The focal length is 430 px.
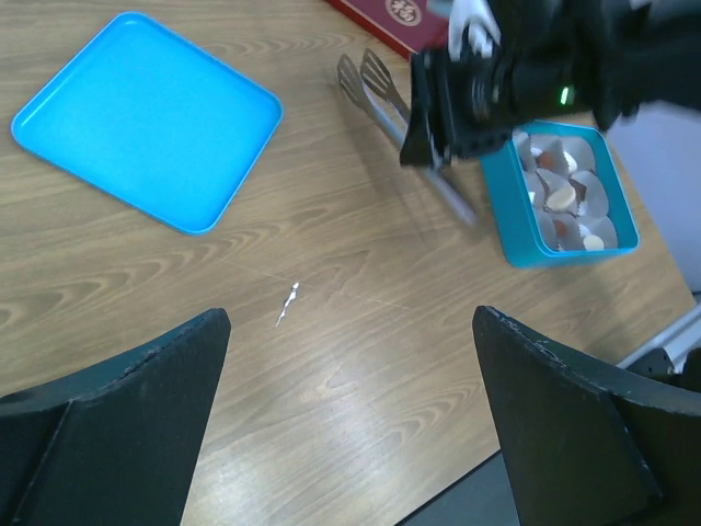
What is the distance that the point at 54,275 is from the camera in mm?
344

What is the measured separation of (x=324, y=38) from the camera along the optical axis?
1.735 ft

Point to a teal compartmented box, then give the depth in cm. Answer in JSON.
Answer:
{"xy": [506, 208], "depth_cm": 53.3}

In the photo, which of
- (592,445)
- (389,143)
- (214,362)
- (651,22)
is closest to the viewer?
(592,445)

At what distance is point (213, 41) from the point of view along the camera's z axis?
466mm

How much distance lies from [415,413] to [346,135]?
317 mm

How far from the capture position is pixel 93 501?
74 mm

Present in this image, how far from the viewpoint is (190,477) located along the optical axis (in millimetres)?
116

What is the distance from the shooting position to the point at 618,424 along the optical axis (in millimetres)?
69

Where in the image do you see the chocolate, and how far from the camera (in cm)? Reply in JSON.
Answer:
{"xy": [564, 197], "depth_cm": 56.6}

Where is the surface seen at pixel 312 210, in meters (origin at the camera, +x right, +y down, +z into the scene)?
(-0.044, -0.058, 0.453)

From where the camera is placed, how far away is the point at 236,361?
1.244 feet

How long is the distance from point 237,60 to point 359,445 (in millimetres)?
423

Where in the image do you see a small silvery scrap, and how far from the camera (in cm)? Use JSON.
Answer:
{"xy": [288, 301], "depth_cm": 41.4}

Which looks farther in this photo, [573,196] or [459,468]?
[573,196]

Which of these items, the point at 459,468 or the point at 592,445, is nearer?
the point at 592,445

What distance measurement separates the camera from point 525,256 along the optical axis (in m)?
0.51

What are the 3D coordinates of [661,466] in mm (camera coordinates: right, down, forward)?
(43, 28, 60)

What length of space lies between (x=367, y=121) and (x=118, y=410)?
1.592 feet

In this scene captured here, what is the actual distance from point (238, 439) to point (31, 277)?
212mm
